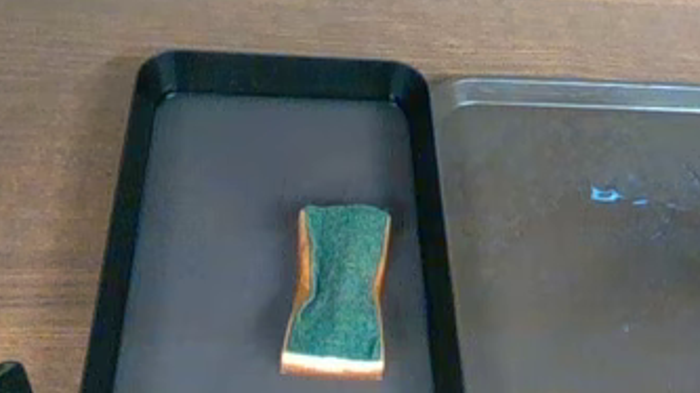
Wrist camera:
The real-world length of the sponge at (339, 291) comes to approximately 97mm.
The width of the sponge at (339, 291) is 49mm.
